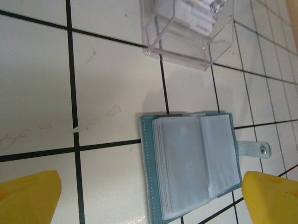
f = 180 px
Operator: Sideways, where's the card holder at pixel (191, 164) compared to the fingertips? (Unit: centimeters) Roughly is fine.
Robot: 4 centimeters right
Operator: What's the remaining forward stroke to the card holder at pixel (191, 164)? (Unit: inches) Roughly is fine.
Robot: around 3 inches
